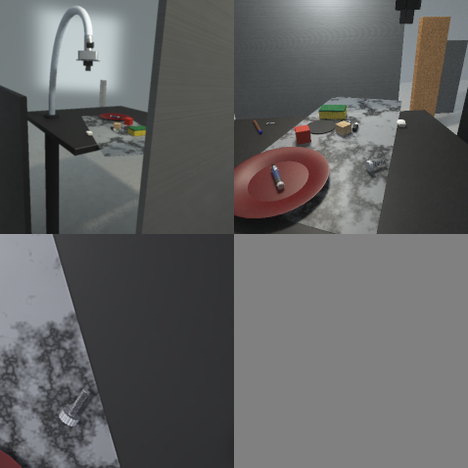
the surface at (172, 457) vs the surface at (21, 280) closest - The surface at (21, 280).
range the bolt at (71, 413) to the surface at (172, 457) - 6 inches.
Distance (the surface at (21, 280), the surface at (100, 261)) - 3 inches.
